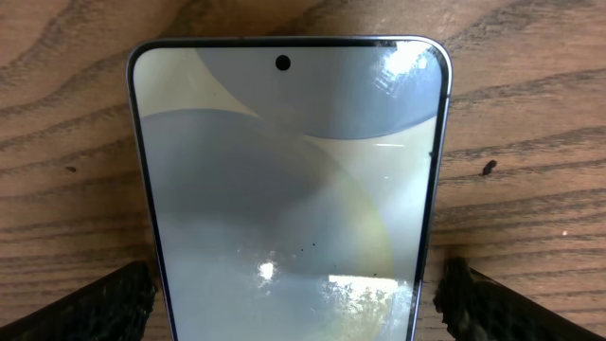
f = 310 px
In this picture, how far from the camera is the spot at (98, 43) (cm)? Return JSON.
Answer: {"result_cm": 7.7}
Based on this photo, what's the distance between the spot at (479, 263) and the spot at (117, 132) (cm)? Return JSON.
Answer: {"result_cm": 11.2}
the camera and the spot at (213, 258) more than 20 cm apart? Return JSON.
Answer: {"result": false}
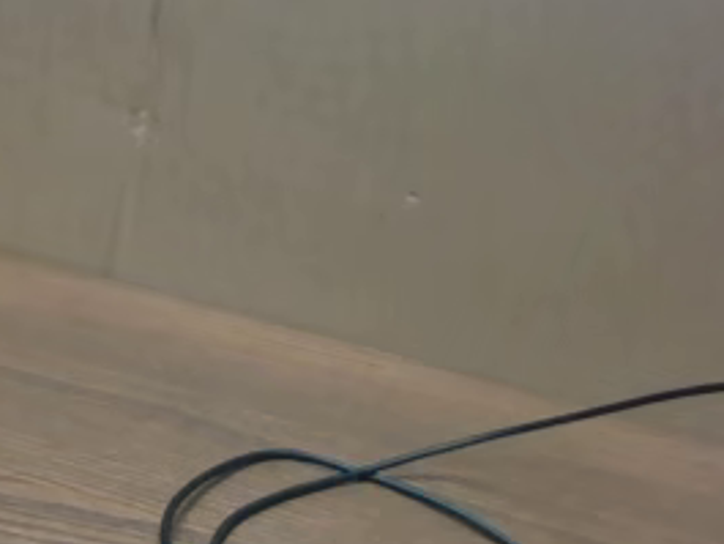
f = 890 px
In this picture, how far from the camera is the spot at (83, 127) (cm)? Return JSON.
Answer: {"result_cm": 60.6}
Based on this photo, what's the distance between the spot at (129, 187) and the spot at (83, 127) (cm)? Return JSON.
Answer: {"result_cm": 5.2}
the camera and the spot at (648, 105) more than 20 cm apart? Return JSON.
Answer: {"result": true}
